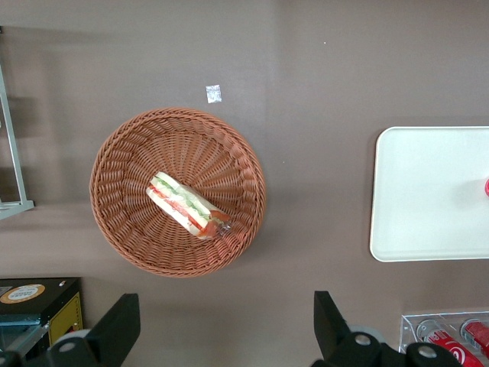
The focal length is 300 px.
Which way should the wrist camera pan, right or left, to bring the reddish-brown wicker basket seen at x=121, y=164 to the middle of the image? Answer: left
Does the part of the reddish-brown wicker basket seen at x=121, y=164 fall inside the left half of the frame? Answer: yes
